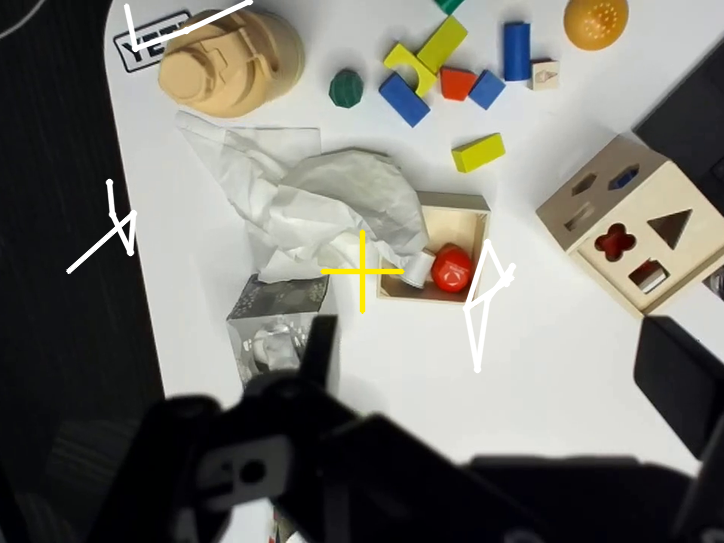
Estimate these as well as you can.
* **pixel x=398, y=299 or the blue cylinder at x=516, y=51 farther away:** pixel x=398, y=299
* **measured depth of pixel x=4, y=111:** 57.6 inches
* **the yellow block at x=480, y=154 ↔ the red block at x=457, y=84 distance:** 3.7 inches
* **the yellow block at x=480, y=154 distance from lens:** 26.9 inches
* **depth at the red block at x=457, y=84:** 24.9 inches
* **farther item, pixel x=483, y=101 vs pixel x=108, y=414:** pixel x=108, y=414
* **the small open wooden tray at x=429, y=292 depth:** 28.5 inches
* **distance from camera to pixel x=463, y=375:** 32.8 inches
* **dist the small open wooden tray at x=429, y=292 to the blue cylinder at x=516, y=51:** 12.1 inches
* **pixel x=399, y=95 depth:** 25.3 inches
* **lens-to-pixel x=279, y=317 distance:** 25.8 inches
